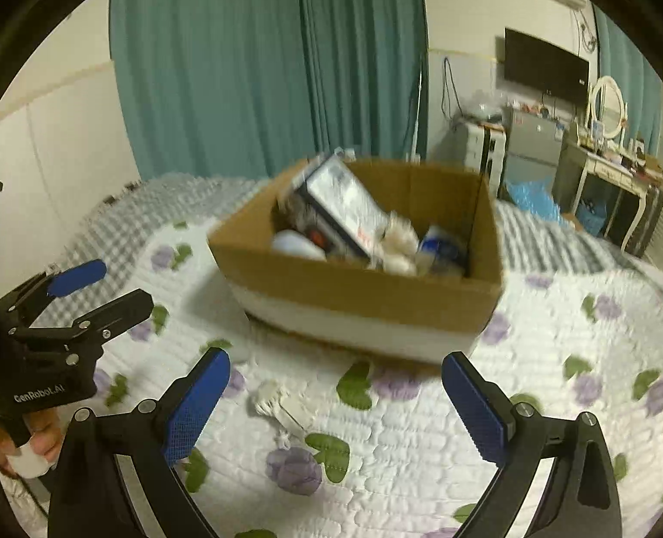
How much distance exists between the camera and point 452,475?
14.0 centimetres

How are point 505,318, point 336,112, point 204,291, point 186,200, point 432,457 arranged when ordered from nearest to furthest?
point 432,457, point 505,318, point 204,291, point 186,200, point 336,112

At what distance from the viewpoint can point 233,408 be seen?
20.3 centimetres

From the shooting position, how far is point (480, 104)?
3.993ft

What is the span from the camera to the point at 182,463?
156 millimetres

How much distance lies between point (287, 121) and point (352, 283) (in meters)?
1.75

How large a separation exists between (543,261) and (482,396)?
1.074 feet

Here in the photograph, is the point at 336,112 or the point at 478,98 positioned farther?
the point at 336,112

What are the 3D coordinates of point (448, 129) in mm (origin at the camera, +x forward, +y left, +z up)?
(1599, -839, 1018)

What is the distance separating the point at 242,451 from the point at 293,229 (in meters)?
0.22

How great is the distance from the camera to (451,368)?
0.10 metres

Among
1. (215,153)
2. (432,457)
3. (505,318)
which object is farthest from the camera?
(215,153)

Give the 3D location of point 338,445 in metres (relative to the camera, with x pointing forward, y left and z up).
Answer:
(0.175, -0.004, -0.137)

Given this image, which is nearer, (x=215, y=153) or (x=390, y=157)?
(x=215, y=153)

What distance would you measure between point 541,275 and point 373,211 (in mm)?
235

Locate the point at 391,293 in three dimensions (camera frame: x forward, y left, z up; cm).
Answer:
(15.1, -3.5, -1.4)

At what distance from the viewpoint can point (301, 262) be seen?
163 millimetres

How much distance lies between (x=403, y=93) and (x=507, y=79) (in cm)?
80.0

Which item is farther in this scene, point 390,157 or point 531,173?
point 390,157

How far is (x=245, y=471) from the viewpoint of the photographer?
157mm

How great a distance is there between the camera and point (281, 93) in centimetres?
141.2

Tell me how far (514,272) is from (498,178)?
56.84 inches

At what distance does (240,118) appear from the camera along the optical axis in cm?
116.5
